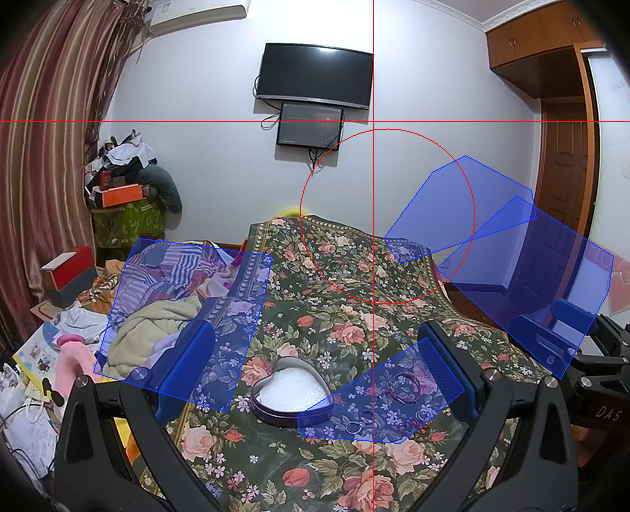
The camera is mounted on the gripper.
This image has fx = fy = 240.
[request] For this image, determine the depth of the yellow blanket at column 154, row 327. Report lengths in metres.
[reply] 0.41
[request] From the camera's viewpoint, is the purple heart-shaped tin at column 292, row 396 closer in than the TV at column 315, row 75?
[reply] Yes
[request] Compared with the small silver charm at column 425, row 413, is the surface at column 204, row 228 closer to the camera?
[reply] No
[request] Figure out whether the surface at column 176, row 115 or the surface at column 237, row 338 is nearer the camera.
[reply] surface at column 237, row 338
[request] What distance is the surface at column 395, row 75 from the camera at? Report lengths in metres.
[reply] 1.30
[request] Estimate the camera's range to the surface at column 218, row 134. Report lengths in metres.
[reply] 1.43
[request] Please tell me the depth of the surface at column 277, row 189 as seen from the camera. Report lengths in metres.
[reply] 1.60
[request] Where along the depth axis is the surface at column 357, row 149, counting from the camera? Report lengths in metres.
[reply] 1.51
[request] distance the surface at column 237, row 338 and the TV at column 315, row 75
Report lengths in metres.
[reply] 1.58
